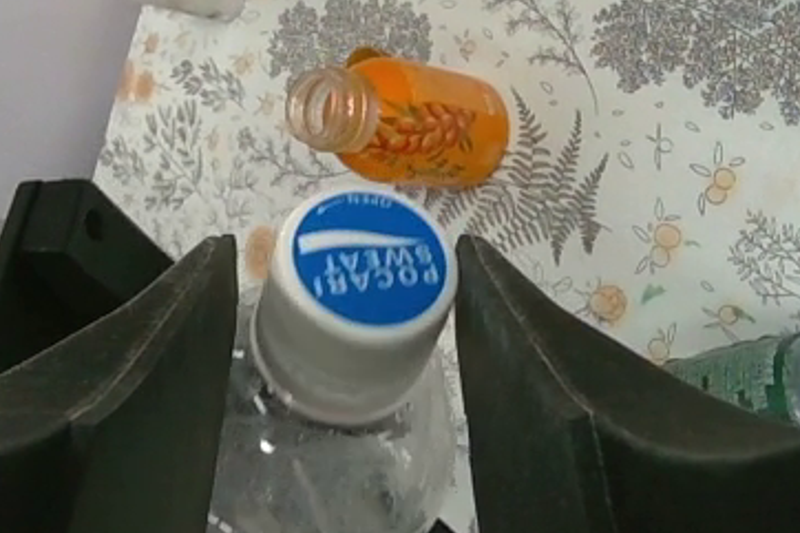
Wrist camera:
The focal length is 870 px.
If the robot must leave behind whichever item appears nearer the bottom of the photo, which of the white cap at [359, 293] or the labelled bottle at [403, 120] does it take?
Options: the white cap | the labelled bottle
the labelled bottle
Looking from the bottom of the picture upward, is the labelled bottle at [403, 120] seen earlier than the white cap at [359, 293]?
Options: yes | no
no
